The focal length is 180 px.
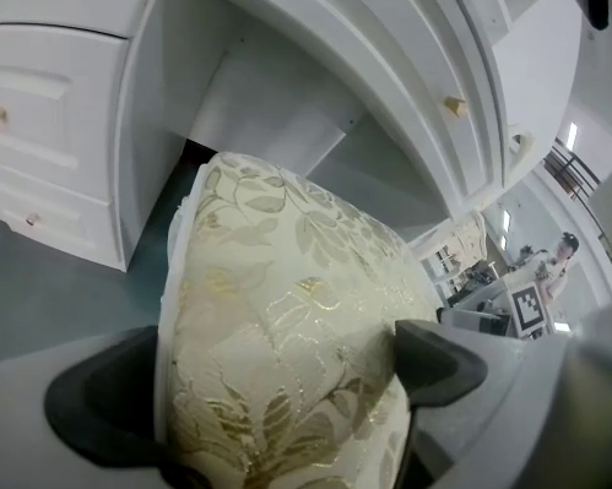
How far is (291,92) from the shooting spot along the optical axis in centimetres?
55.9

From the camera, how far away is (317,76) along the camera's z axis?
1.711 feet

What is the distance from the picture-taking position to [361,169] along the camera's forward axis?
0.667 metres

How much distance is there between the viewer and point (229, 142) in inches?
26.67

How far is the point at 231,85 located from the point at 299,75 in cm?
24.3

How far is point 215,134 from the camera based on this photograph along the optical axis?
62.7 centimetres

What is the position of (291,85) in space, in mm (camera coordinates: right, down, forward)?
(-39, -568, 535)

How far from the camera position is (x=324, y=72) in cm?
51.5

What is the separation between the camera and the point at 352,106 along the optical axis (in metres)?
0.645

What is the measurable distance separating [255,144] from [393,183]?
565 mm

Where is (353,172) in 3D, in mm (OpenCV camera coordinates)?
(190, -281, 691)

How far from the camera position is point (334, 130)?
0.717m

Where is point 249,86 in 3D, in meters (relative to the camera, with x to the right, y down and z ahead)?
(-0.185, -0.560, 0.511)

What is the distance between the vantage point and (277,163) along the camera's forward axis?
81.6 cm

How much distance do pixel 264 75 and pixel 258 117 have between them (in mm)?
160

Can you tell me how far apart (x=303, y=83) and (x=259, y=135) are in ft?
0.874

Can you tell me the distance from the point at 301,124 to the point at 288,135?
6.9cm
